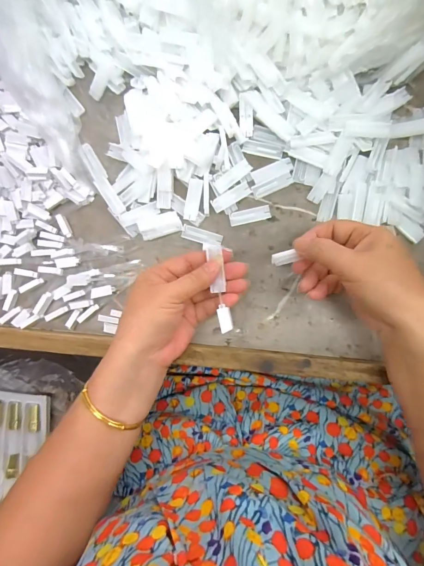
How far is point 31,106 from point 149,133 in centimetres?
11.5

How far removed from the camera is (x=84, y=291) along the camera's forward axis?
1.187ft

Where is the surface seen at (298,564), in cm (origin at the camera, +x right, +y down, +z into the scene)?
(4.9, 16.1, 19.9)

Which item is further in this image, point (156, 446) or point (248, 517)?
point (156, 446)

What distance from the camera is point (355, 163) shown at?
0.344 metres

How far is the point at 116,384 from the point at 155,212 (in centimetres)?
17.6

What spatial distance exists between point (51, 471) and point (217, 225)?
26.1cm

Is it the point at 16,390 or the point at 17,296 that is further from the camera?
the point at 16,390

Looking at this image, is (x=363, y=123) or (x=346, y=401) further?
(x=346, y=401)

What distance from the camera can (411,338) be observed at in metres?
0.257

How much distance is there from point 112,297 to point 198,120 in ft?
0.655

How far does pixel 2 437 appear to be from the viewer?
0.554m

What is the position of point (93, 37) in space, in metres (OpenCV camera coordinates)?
(-0.122, -0.254, 0.359)

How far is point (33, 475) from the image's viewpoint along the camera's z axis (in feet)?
0.911

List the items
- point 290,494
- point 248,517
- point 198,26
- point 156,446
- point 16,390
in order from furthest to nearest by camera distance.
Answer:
point 16,390, point 156,446, point 198,26, point 290,494, point 248,517

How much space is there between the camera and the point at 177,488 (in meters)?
0.273

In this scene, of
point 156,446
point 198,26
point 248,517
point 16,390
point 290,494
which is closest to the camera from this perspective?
point 248,517

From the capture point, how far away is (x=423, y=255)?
0.342 m

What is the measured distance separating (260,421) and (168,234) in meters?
0.216

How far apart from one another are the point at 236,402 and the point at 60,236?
0.267m

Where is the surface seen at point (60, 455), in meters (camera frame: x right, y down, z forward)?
(-0.119, 0.136, 0.273)

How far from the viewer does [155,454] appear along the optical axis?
367 millimetres

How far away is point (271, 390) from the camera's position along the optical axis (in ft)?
1.295
